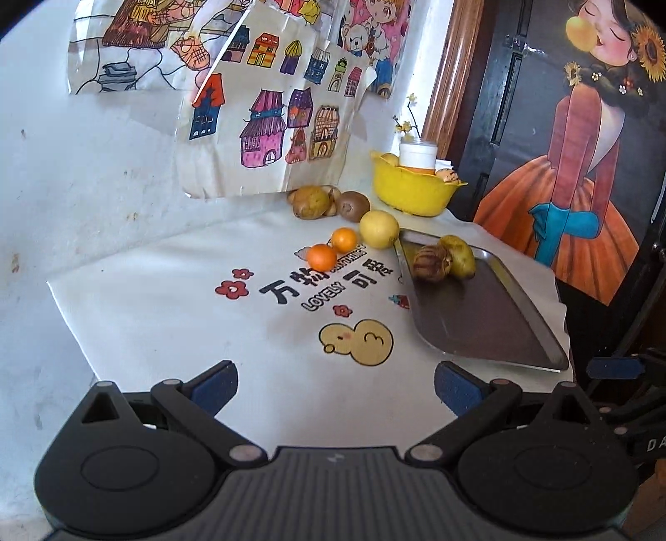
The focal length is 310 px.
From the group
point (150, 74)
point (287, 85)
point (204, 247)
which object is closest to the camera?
point (150, 74)

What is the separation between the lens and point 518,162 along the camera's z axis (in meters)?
0.751

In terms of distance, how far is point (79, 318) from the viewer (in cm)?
19.0

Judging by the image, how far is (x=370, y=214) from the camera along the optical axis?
0.419 meters

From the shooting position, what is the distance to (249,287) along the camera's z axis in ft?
0.943

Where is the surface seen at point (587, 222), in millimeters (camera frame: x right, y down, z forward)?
(781, -206, 705)

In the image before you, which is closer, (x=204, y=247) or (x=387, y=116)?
(x=204, y=247)

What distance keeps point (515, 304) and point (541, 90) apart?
74.0 centimetres

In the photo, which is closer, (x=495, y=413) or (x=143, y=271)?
(x=495, y=413)

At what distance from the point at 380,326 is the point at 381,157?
47.9 centimetres

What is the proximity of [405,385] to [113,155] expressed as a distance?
1.120 ft

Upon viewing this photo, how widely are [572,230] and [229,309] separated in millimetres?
984

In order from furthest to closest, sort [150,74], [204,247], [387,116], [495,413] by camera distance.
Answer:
1. [387,116]
2. [204,247]
3. [150,74]
4. [495,413]

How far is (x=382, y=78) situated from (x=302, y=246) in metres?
0.437

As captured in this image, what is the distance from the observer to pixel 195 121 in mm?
282

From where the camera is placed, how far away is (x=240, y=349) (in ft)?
0.720

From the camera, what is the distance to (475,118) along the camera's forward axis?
2.487 ft

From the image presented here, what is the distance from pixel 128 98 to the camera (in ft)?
0.669

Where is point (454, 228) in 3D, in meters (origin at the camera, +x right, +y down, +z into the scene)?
(0.255, -0.129, 0.620)

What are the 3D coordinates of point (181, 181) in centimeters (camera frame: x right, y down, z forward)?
(-17.0, -11.8, 29.7)

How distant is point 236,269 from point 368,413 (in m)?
0.198

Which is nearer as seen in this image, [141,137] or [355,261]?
[141,137]

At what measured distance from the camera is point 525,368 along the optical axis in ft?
0.885
